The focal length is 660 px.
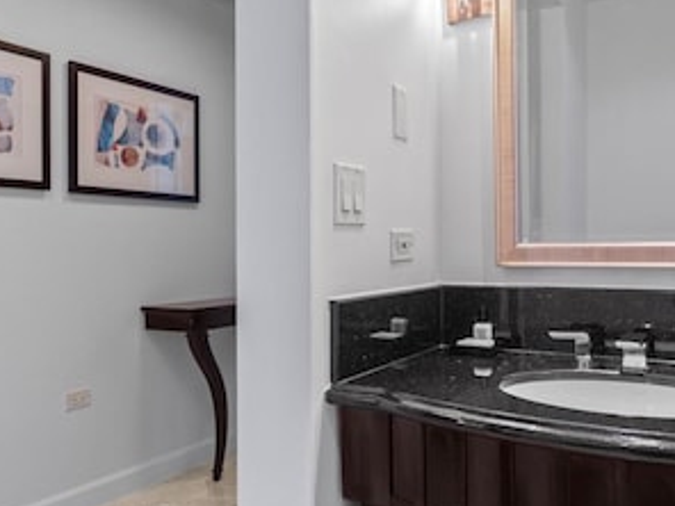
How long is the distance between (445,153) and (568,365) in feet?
2.08

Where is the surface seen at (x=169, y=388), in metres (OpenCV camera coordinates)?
(-0.82, 0.66, 3.29)

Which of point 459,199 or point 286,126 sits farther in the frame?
point 459,199

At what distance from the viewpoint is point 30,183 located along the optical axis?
2.66 meters

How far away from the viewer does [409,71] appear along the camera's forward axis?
163cm

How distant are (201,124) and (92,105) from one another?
0.68 meters

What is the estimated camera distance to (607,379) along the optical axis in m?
1.39

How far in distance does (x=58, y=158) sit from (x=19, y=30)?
0.51 meters

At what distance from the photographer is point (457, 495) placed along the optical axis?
1.12m

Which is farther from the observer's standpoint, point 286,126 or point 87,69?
point 87,69

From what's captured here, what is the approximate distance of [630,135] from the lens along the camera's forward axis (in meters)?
1.54

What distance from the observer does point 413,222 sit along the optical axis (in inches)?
64.7

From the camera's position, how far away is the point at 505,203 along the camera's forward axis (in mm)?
1662

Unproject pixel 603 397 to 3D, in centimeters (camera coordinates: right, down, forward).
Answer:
(55, 30, 136)

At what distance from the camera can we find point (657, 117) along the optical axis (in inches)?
59.4

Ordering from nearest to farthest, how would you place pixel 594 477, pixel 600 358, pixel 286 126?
1. pixel 594 477
2. pixel 286 126
3. pixel 600 358

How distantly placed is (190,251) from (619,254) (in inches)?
94.5

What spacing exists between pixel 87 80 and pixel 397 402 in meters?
2.30

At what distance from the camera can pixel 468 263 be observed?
173 centimetres

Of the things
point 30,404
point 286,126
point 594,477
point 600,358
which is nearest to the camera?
point 594,477

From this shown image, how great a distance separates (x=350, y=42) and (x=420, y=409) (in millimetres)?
756

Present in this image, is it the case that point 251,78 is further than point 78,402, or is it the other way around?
point 78,402

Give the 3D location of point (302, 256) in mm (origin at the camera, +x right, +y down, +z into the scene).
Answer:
(-66, 5, 1262)
